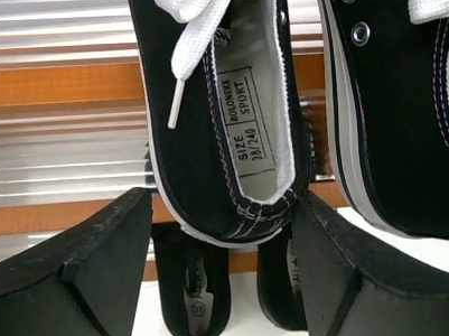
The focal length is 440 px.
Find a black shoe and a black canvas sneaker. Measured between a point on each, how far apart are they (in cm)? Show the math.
Black shoe: pixel (193, 267), depth: about 38.9 cm
Black canvas sneaker: pixel (431, 155), depth: about 15.2 cm
Offset in the image plane: about 14.9 cm
Depth offset = 38.9 - 15.2 = 23.7 cm
Straight-line distance = sqrt(offset in the image plane^2 + depth offset^2) = sqrt(14.9^2 + 23.7^2) = 28.0 cm
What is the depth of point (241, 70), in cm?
15.1
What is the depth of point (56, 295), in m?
0.074
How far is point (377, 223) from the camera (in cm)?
18.0
